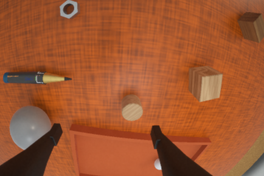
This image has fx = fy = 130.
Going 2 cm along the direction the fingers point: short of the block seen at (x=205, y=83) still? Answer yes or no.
yes

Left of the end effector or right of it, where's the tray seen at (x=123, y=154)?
Right, as far as I can tell.

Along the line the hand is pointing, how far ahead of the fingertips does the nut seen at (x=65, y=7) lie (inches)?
Estimated 2.6 in.

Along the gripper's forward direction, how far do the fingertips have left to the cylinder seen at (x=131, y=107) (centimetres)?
5.3 cm ahead.

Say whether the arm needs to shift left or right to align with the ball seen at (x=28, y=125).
Left, as far as I can tell.

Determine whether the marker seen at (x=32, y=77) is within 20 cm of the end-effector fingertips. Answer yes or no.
yes

